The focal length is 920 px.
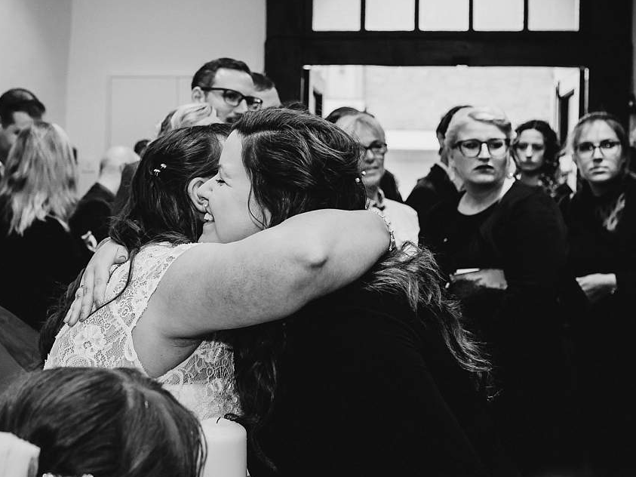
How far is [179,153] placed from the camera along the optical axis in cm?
164

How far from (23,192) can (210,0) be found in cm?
443

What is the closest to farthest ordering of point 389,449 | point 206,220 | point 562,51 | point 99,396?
point 99,396 < point 389,449 < point 206,220 < point 562,51

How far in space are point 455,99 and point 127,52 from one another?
405cm

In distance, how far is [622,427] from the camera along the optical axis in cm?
318

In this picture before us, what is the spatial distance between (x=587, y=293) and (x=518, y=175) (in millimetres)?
1375

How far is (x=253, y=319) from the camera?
46.7 inches

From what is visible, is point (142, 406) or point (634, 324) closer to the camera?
point (142, 406)

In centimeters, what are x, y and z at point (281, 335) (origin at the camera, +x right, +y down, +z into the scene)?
(-5, 14, 132)

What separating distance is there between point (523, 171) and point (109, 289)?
11.0 feet

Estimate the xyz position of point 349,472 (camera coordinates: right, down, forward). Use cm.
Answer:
(4, 30, 121)

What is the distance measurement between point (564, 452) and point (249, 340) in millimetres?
1928

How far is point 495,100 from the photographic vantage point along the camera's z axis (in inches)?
393

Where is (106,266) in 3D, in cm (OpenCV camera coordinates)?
(-34, 4, 145)

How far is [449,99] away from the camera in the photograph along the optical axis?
32.9 ft

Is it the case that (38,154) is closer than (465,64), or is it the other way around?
(38,154)

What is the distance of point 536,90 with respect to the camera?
32.4 ft

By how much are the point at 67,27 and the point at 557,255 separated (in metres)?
5.60

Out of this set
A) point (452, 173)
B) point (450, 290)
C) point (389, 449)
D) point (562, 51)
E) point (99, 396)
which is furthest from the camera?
point (562, 51)

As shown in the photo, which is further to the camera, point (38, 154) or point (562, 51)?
point (562, 51)

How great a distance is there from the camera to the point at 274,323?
131 centimetres

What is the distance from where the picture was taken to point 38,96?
22.4ft

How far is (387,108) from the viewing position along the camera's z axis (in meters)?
10.1
